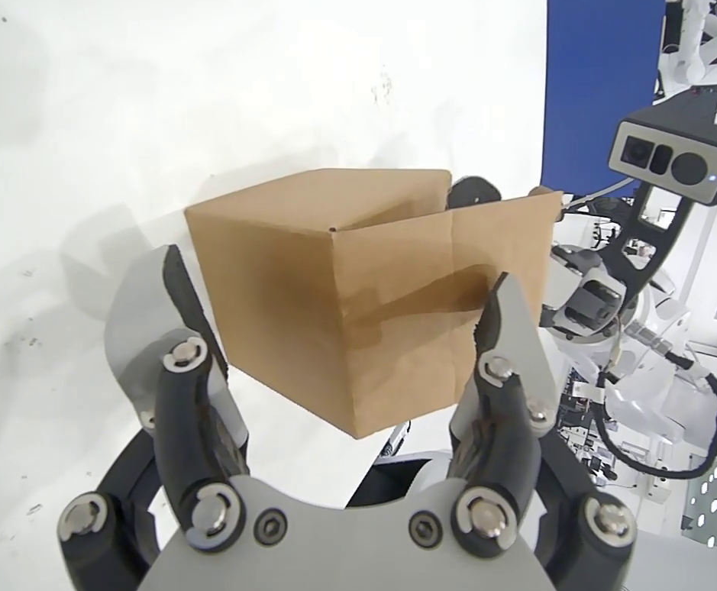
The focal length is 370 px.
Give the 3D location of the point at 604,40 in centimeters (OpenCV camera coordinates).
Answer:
(59.7, -61.7, 82.8)

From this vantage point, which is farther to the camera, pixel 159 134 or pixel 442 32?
pixel 442 32

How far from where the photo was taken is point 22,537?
12.1 centimetres

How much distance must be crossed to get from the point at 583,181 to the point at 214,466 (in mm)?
1318

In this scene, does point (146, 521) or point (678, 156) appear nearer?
point (146, 521)

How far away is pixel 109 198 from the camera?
0.400 feet

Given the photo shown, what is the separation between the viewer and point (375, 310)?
114 millimetres

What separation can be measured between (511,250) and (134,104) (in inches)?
5.72

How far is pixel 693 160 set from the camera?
0.185 m

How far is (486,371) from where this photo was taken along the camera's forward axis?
91mm

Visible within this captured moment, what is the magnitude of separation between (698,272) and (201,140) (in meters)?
7.472

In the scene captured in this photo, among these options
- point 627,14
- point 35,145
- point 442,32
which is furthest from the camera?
point 627,14

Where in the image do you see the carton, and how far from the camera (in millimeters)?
(298, 288), 117 millimeters

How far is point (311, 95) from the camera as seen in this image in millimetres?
185

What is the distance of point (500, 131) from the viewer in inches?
16.12

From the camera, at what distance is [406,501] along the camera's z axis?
2.50 inches

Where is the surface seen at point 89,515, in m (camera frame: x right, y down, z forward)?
(-0.053, 0.044, 0.070)
